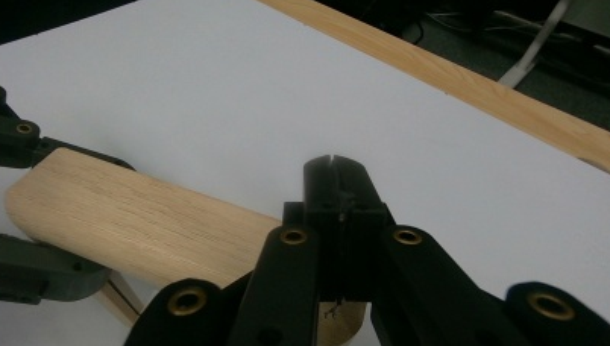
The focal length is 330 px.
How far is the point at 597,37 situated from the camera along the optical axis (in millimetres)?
1567

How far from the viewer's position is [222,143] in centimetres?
29.0

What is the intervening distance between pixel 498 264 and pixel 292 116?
0.685 feet

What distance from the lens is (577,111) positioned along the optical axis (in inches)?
55.29

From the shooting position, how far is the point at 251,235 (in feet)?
0.303

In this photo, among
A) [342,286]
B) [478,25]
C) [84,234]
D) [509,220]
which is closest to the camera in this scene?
[342,286]

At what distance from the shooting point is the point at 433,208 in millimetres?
263

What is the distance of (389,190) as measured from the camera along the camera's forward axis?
0.270m

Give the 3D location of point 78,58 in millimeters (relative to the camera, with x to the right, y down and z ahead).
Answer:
(-250, -127, 355)

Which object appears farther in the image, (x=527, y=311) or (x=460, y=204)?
(x=460, y=204)

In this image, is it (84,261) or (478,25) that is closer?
(84,261)

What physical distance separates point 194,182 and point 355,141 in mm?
144

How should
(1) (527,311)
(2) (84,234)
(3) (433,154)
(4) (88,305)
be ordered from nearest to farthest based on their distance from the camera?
(1) (527,311) < (2) (84,234) < (4) (88,305) < (3) (433,154)

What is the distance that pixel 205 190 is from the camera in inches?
10.17

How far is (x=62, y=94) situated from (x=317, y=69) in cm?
26.1

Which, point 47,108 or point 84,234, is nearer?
point 84,234

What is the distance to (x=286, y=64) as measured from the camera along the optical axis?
0.371 metres

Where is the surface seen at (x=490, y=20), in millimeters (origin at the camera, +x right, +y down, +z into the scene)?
(1009, -828, 1788)

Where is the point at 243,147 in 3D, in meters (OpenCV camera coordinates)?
(-0.054, -0.022, 0.289)

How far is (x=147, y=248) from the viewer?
104mm

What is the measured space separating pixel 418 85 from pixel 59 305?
364 millimetres

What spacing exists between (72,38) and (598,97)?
193.0cm

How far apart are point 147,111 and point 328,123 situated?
0.172 metres
